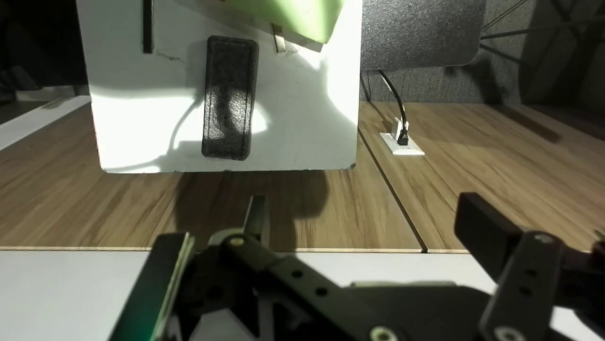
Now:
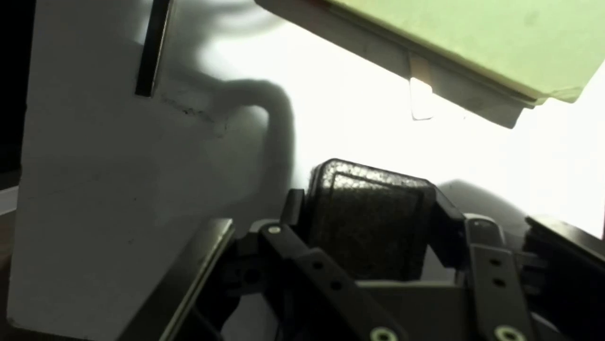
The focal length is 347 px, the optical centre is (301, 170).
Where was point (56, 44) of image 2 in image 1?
[92, 28]
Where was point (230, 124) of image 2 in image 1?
[194, 63]
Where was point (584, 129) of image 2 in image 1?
[347, 50]
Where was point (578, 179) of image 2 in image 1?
[346, 72]
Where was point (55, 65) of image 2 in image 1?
[94, 40]
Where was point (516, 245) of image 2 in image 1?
on the gripper
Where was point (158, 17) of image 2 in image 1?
[146, 11]
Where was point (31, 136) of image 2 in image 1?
[90, 80]
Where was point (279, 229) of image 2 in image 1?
on the gripper
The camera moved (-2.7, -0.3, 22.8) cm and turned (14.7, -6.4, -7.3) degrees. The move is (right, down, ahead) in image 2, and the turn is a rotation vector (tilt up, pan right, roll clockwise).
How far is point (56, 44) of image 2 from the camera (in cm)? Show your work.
Match in image 1: (92, 28)
Lens distortion: small
With the camera's turn undone = (92, 28) rotated by (-14.7, 6.4, 7.3) degrees = (166, 109)
Parallax in x = 166 - 56 = 110 px
Pixels from centre = 166 - 301 = -135 px
Depth = (focal length * move right - pixels from centre * move ahead) / parallax = (347 * (-2.7) - (-135) * 22.8) / 110 = (-936.9 - (-3078)) / 110 = 2141.1 / 110 = 19.5 cm
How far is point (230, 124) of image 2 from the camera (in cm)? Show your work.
Match in image 1: (194, 63)
Lens distortion: small
With the camera's turn undone = (194, 63) rotated by (-14.7, 6.4, 7.3) degrees = (247, 147)
Parallax in y = 147 - 124 = 23 px
Pixels from centre = 147 - 170 = -23 px
Depth = (focal length * move down - pixels from centre * move ahead) / parallax = (347 * (-0.3) - (-23) * 22.8) / 23 = (-104.1 - (-524.4)) / 23 = 420.3 / 23 = 18.3 cm
